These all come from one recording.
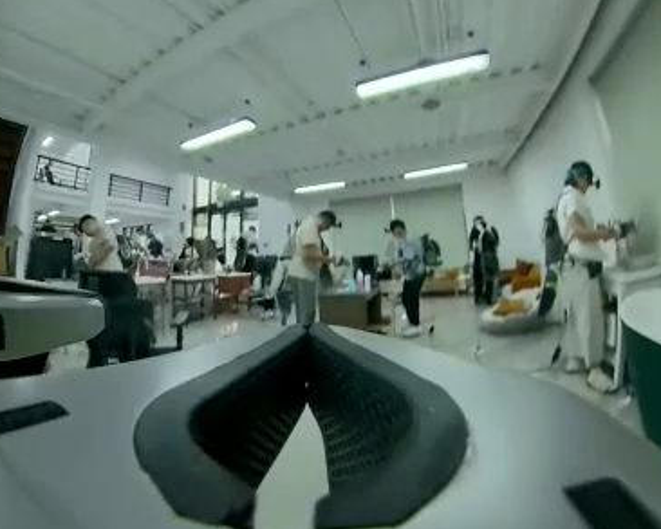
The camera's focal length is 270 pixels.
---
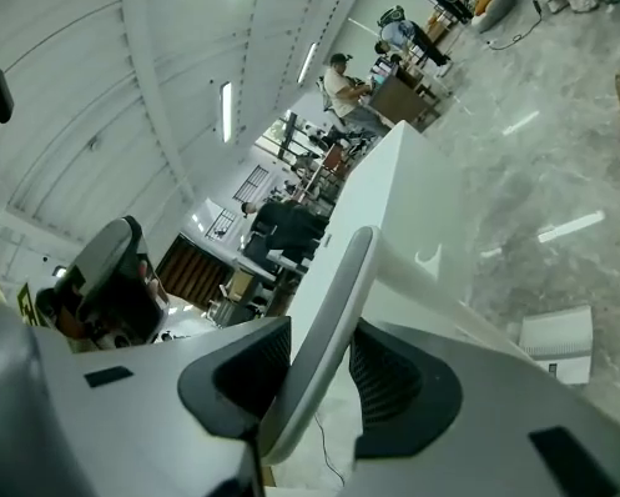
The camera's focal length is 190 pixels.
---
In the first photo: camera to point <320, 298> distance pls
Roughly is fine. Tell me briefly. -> About 265 centimeters.
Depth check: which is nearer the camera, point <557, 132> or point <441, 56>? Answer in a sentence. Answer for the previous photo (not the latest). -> Point <441, 56> sits closer.
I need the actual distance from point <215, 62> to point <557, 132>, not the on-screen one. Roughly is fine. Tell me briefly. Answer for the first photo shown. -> roughly 415 centimeters
